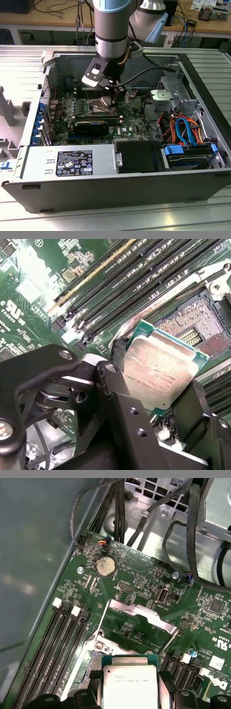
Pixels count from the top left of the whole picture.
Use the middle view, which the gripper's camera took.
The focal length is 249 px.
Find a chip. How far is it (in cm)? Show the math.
Location: (160, 367)
Edges: (125, 352), (185, 386)
Apparent size = √((185 - 125)² + (386 - 352)²) = 69 px
Physical size ≈ 4.1 cm
Depth = focal length × physical size / apparent size = 249 × 4.1 / 69 = 14.8 cm
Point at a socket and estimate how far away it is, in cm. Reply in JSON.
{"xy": [204, 320], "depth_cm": 17.6}
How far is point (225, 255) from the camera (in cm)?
15.6
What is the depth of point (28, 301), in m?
0.172
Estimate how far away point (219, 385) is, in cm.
20.6
